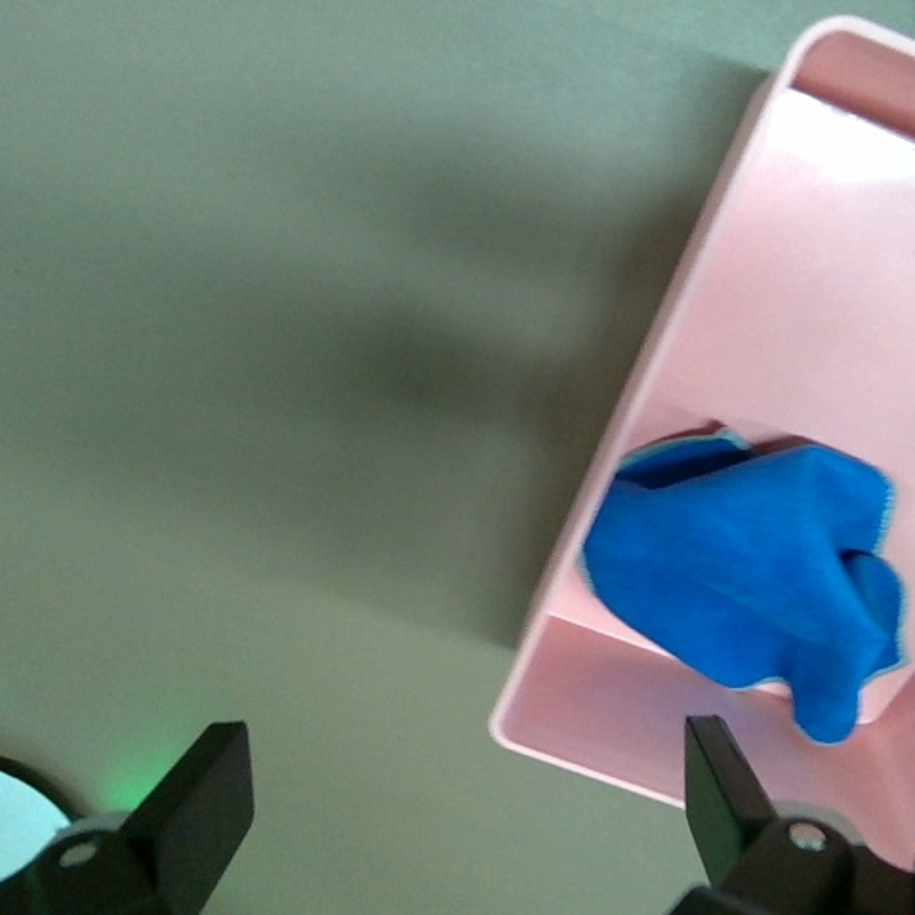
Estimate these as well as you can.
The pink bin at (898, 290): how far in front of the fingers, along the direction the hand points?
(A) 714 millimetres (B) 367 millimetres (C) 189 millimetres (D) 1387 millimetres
C

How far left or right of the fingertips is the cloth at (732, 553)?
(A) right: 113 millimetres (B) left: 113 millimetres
A

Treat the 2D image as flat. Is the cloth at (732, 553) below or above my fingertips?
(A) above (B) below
A

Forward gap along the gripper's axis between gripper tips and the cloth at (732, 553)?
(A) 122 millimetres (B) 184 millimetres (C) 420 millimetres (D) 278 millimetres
B

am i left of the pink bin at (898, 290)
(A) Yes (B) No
A

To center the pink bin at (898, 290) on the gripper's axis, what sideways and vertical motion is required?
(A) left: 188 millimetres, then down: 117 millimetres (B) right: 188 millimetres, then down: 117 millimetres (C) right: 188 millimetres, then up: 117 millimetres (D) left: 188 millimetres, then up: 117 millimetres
C

